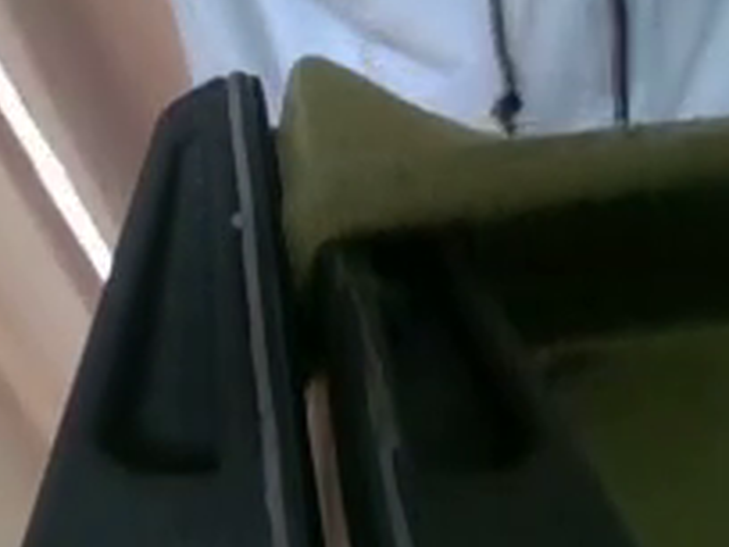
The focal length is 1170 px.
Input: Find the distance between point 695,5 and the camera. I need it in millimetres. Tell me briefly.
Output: 349 mm, roughly.
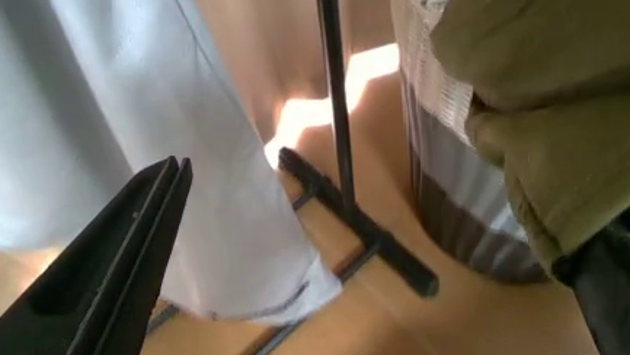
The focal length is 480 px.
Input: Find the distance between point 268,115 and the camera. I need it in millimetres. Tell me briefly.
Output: 832 mm, roughly.
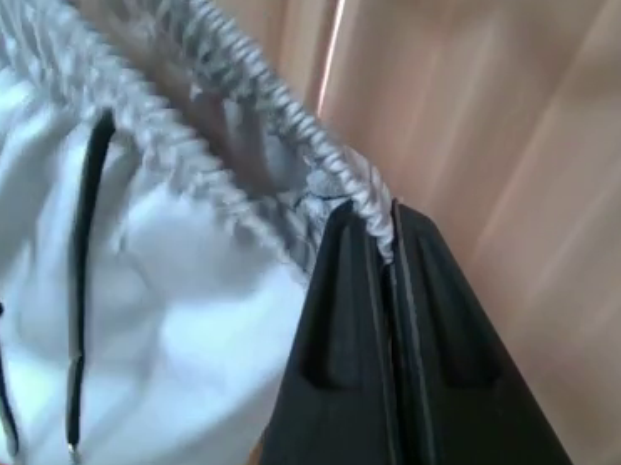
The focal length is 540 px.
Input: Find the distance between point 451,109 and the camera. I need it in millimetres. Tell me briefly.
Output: 648 mm, roughly.
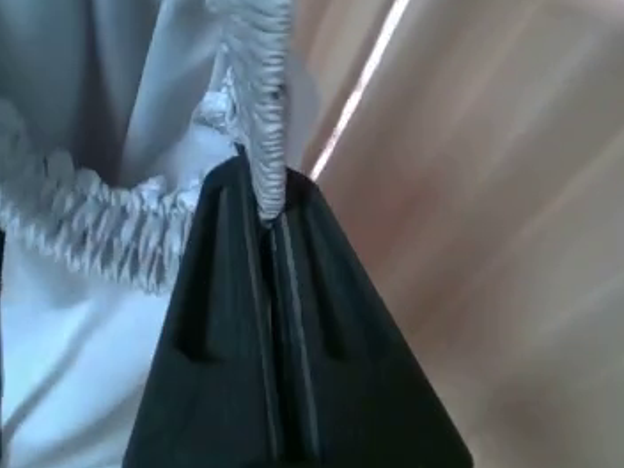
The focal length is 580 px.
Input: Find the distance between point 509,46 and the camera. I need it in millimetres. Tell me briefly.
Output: 633 mm, roughly.
